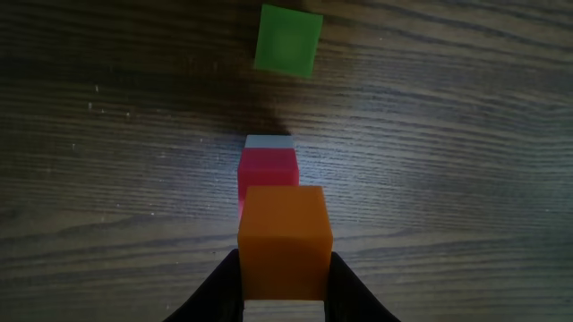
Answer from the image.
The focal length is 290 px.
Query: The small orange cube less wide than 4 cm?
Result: yep
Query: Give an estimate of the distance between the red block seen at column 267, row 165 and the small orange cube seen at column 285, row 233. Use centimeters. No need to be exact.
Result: about 5 cm
